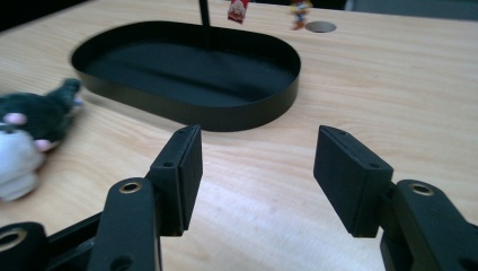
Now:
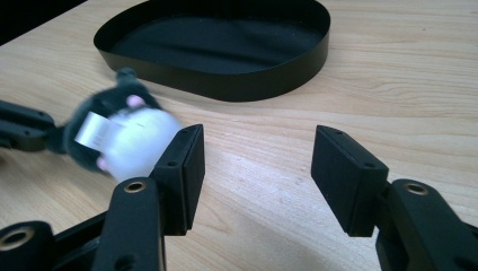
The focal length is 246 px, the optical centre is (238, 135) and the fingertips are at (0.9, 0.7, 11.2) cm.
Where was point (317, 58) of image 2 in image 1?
[289, 96]
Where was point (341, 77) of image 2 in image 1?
[309, 114]
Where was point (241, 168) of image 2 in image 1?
[219, 197]
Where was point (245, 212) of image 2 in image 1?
[223, 240]
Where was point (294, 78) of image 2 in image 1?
[269, 113]
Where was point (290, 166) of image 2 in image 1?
[264, 196]
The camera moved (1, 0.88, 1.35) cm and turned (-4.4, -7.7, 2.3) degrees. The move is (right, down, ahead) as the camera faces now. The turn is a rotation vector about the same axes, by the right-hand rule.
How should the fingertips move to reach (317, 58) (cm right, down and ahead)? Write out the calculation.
In image 1: (289, 96)
Lens distortion: small
Corrected for the turn = (289, 96) rotated by (4.4, 7.7, -2.3) degrees = (324, 72)
Disparity in y = 72 − 58 = 14 px
Pixels from centre = 72 − 135 = -63 px
Depth = (focal length × move down − pixels from centre × move ahead) / disparity = (246 × 0.88 − (-63) × 1.35) / 14 = (216.48 − (-85.05)) / 14 = 301.53 / 14 = 21.5 cm
Right of the camera = (x − centre x) × depth / focal length = (317 − 238) × 21.5 / 246 = 6.9 cm
Down from the camera = (y − centre y) × depth / focal length = (58 − 135) × 21.5 / 246 = -6.7 cm
From the fingertips = (right, down, depth) − fingertips = (6.9, -6.7, 21.5) − (0.9, 0.7, 11.2) = (6.0, -7.4, 10.3) cm
Between the fingers? no
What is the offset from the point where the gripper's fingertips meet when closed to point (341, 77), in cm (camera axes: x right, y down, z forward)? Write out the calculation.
In image 1: (309, 114)
Lens distortion: small
Corrected for the turn = (309, 114) rotated by (4.4, 7.7, -2.3) degrees = (346, 90)
Disparity in y = 90 − 77 = 13 px
Pixels from centre = 90 − 135 = -45 px
Depth = (focal length × move down − pixels from centre × move ahead) / disparity = (246 × 0.88 − (-45) × 1.35) / 13 = (216.48 − (-60.75)) / 13 = 277.23 / 13 = 21.3 cm
Right of the camera = (x − centre x) × depth / focal length = (341 − 238) × 21.3 / 246 = 8.9 cm
Down from the camera = (y − centre y) × depth / focal length = (77 − 135) × 21.3 / 246 = -5.0 cm
From the fingertips = (right, down, depth) − fingertips = (8.9, -5.0, 21.3) − (0.9, 0.7, 11.2) = (8.0, -5.7, 10.1) cm
Between the fingers? no
